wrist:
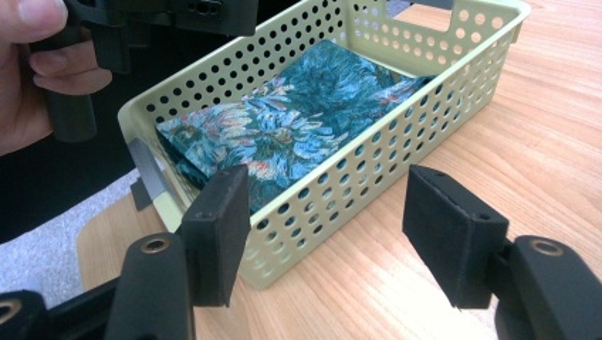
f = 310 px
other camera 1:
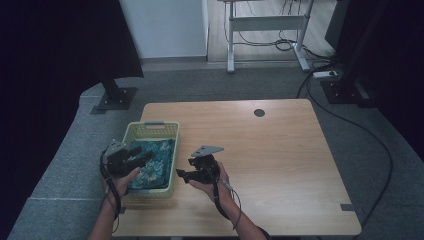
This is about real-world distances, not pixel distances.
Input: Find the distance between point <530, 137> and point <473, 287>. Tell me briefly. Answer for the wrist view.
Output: 0.232 m
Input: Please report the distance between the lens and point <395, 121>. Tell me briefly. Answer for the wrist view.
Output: Around 0.200 m.
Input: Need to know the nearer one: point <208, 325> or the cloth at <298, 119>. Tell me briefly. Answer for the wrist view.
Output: Closer: point <208, 325>
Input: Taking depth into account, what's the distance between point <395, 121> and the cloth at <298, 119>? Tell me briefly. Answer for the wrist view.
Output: Straight line: 0.114 m.
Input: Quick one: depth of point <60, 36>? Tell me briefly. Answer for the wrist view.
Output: It's about 0.169 m away.
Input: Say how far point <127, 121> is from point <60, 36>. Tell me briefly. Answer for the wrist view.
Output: Straight line: 0.102 m.
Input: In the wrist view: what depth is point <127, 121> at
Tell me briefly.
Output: It's 0.265 m away.
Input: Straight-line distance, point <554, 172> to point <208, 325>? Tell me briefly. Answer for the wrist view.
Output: About 0.272 m, straight-line.
